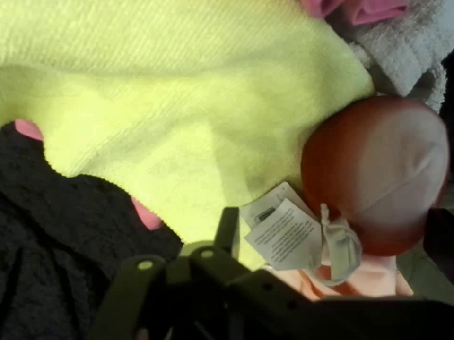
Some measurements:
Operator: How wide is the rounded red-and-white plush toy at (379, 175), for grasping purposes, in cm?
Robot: About 5.9 centimetres across.
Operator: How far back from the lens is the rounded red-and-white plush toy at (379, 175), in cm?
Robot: About 14.3 centimetres from the camera.
